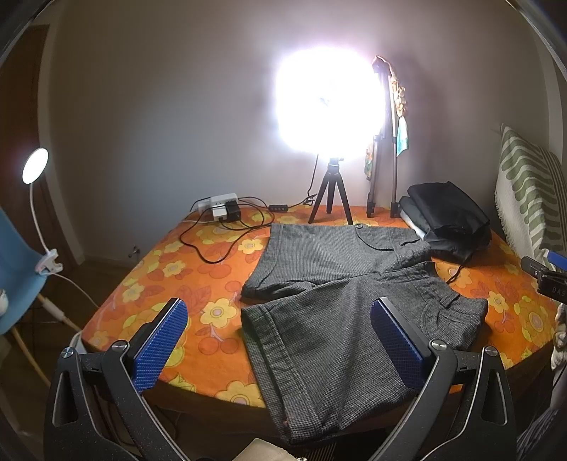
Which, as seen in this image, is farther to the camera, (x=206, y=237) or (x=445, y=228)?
(x=206, y=237)

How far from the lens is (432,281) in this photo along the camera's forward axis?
0.331m

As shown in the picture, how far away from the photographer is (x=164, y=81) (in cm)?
59.8

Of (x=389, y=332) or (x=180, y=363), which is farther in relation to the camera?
(x=180, y=363)

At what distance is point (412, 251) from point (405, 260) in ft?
0.111

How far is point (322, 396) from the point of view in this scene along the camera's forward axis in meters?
0.188

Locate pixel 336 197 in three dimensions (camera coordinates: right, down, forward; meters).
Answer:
(0.203, -0.135, 0.742)

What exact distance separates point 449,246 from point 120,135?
1291mm

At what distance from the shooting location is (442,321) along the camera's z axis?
0.252m

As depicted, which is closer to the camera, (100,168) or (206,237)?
(206,237)

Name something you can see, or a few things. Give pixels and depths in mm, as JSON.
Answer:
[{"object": "taller folded tripod", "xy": [394, 177], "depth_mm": 588}, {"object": "orange flowered table", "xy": [177, 269], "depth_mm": 494}, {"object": "small tripod", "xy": [331, 191], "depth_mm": 622}]

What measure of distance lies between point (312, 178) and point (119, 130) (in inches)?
35.80

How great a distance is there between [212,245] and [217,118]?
0.443 meters

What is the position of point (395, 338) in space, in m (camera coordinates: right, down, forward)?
(0.050, 0.044, 0.076)

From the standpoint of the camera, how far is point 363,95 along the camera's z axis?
50.9 centimetres

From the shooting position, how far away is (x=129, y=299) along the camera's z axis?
1.271 ft

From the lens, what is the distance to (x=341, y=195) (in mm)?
575

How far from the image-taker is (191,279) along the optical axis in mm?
451
